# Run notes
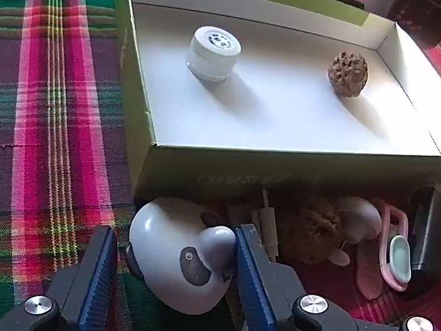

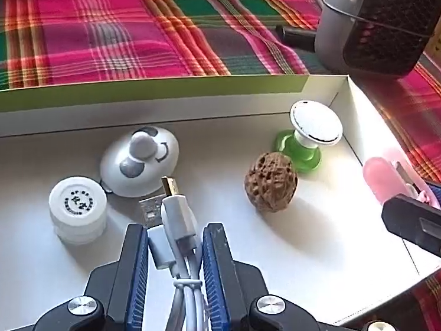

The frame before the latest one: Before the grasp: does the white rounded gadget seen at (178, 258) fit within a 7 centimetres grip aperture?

Yep.

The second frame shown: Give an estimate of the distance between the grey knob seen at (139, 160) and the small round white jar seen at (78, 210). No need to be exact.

roughly 4 centimetres

